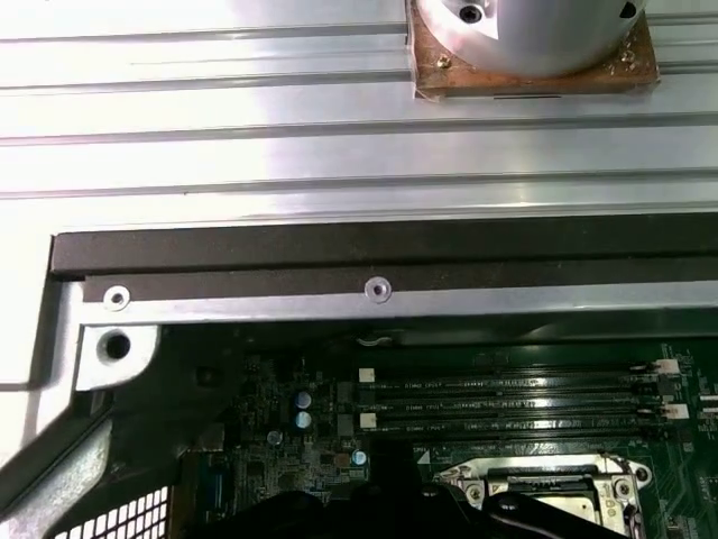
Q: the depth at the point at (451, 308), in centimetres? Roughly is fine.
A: roughly 8 cm
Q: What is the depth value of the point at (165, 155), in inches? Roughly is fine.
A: roughly 11 in
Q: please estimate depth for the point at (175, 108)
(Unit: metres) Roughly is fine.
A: roughly 0.29 m
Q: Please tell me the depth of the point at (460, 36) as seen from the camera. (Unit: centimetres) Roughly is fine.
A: roughly 28 cm
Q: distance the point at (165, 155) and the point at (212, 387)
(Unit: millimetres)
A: roughly 191 mm
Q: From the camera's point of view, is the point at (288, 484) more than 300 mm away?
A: no
